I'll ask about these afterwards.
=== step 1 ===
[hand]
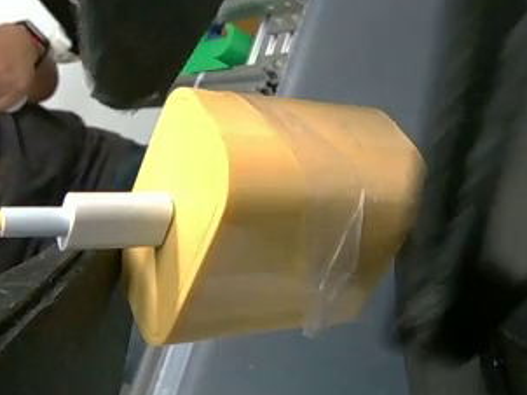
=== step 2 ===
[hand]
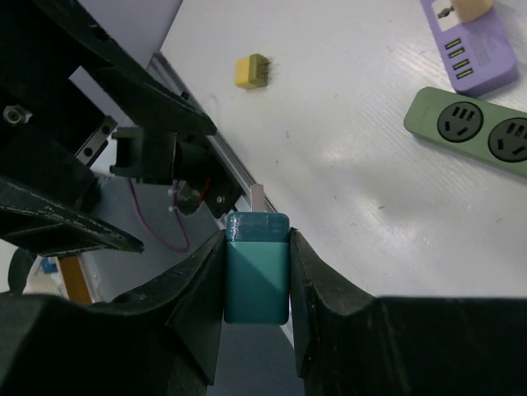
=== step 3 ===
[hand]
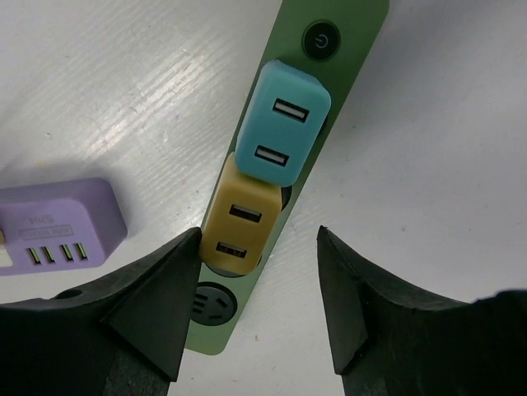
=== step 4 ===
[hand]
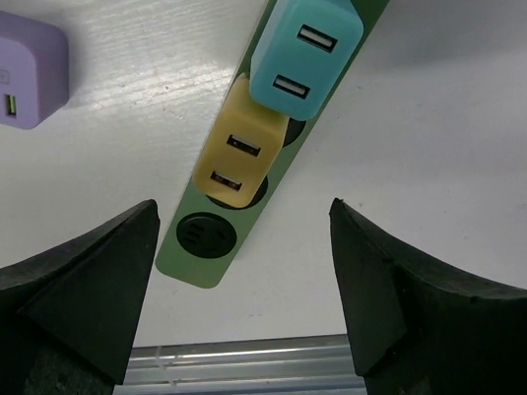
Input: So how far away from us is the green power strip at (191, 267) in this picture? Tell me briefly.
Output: The depth is 10.0 in.
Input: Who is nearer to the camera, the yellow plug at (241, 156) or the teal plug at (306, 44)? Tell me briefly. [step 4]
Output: The teal plug.
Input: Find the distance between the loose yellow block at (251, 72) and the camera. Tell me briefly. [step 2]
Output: Roughly 18.1 in from the viewpoint.
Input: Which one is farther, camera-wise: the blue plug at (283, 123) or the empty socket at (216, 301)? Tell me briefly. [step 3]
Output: The empty socket is further away.
